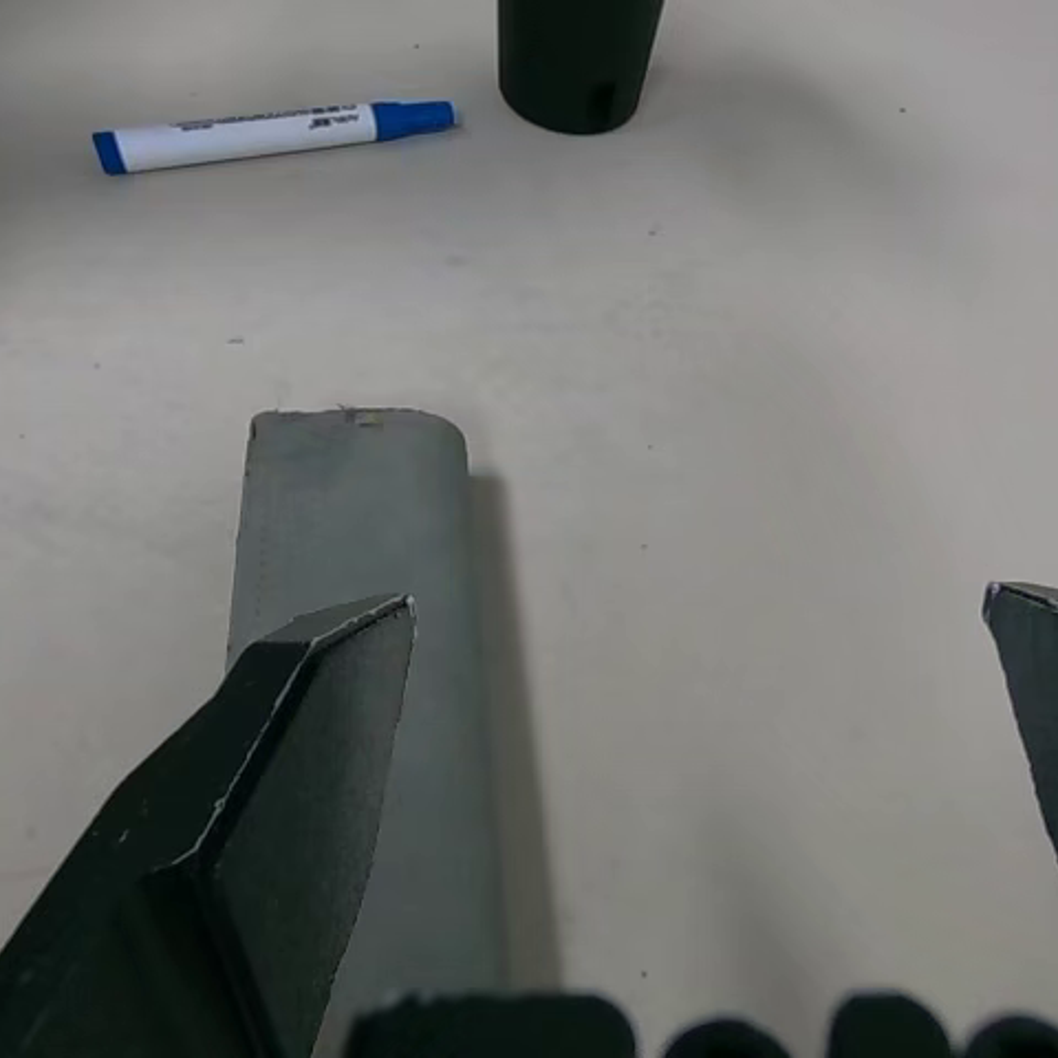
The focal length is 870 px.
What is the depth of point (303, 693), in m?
0.073
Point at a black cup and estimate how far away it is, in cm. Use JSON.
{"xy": [576, 56], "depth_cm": 30.7}
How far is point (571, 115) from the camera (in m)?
0.325
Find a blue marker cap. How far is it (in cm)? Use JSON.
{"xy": [400, 120], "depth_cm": 31.0}
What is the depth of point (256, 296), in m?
0.261
